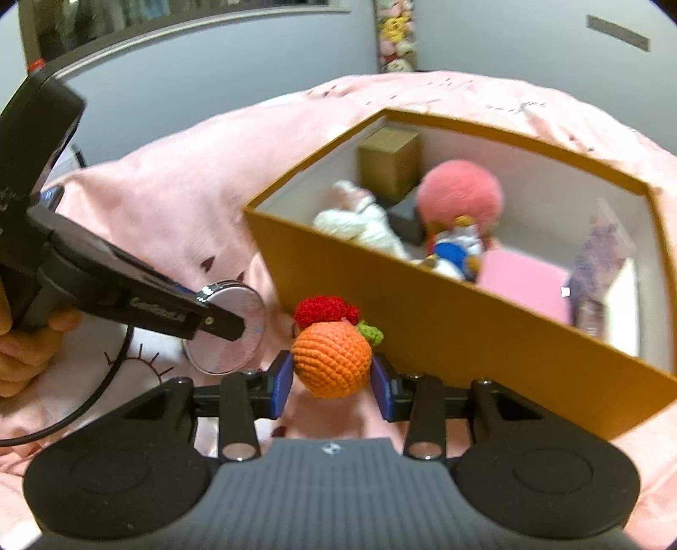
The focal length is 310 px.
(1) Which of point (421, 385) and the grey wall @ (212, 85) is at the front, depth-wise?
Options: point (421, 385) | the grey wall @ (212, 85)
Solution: point (421, 385)
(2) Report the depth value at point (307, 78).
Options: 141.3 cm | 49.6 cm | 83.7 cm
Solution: 141.3 cm
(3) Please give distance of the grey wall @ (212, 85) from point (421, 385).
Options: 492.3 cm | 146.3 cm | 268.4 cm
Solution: 146.3 cm
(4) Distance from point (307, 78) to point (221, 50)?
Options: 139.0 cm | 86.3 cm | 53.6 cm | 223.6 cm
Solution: 53.6 cm
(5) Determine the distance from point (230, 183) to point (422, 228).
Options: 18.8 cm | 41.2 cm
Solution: 18.8 cm
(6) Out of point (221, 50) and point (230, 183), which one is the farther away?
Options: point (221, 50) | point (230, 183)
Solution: point (221, 50)
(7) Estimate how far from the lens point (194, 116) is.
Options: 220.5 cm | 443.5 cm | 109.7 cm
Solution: 109.7 cm
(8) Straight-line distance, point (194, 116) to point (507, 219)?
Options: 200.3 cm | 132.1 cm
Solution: 132.1 cm
